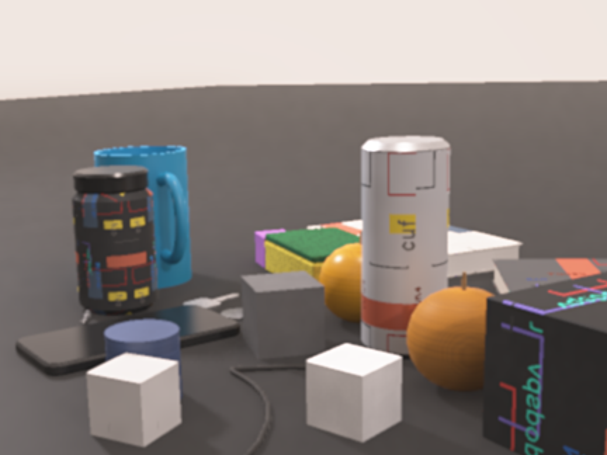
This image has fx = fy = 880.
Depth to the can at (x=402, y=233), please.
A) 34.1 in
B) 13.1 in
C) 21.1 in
C
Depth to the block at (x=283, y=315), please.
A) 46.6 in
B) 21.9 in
B
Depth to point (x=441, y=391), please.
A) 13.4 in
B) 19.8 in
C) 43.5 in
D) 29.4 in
B
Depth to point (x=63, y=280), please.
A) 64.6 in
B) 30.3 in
B
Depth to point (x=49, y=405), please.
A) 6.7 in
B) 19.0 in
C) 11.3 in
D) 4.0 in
B
